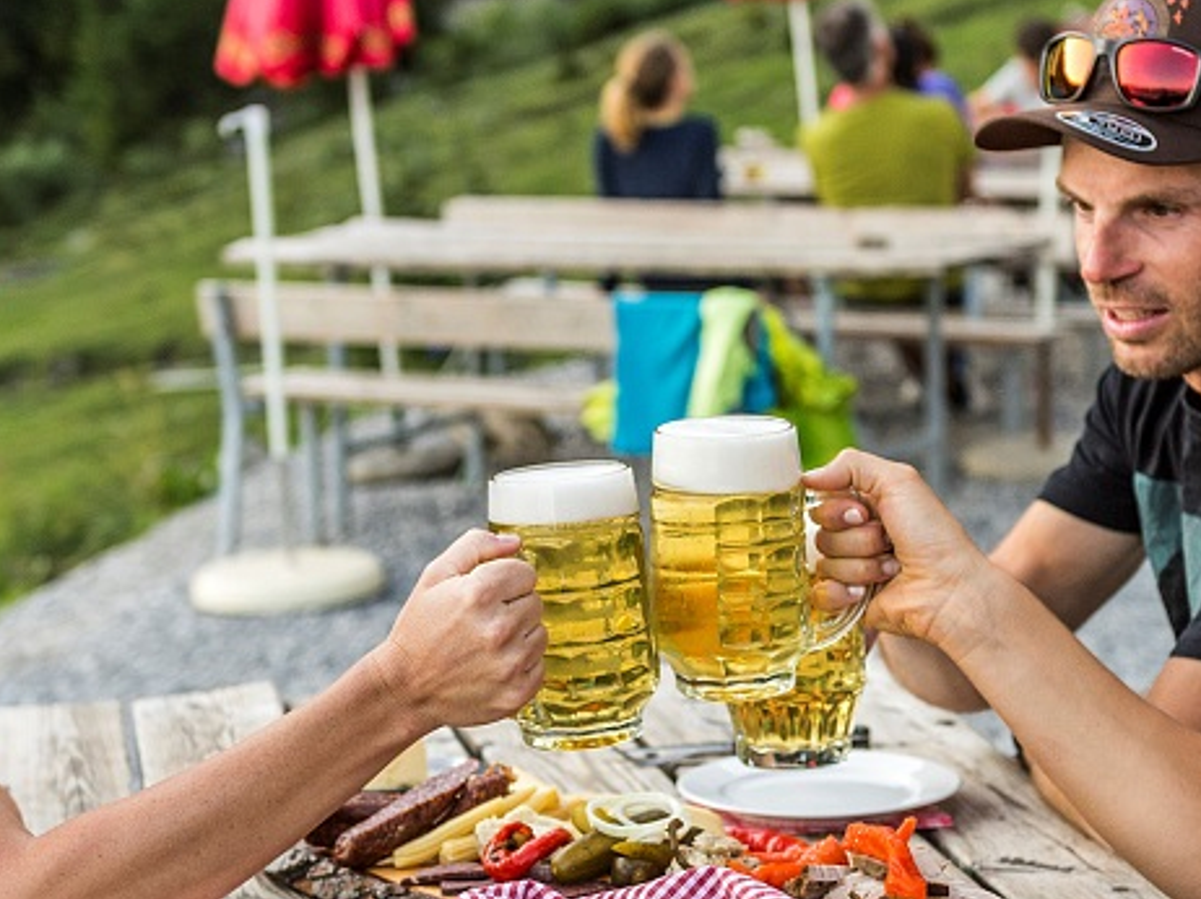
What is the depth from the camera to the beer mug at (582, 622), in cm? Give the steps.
Opposite edges: (556, 463), (595, 748)
True size across the line of sight: about 18.7 cm
Size in the image = sqrt((595 - 556)^2 + (748 - 463)^2) = 288 px
Focal length: about 2350 px
Distance from the camera = focal length * true size / size in the image = 2350 * 18.7 / 288 = 152.6 cm
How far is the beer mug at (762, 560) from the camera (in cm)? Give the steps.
Opposite edges: (756, 415), (756, 699)
True size across the line of sight: about 18.9 cm
Size in the image = 699 - 415 = 284 px
Distance from the camera = focal length * true size / size in the image = 2350 * 18.9 / 284 = 156.4 cm
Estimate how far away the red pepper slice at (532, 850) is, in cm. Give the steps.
Opposite edges: (489, 879), (561, 823)
True size across the line of sight: about 6.7 cm
Size in the image = sqrt((561 - 489)^2 + (879 - 823)^2) = 91 px
Distance from the camera = focal length * true size / size in the image = 2350 * 6.7 / 91 = 173.0 cm
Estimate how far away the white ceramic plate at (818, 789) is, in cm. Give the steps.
Opposite edges: (681, 798), (961, 784)
True size across the line of sight: about 24.1 cm
Size in the image = sqrt((961 - 681)^2 + (798 - 784)^2) = 280 px
Distance from the camera = focal length * true size / size in the image = 2350 * 24.1 / 280 = 202.3 cm
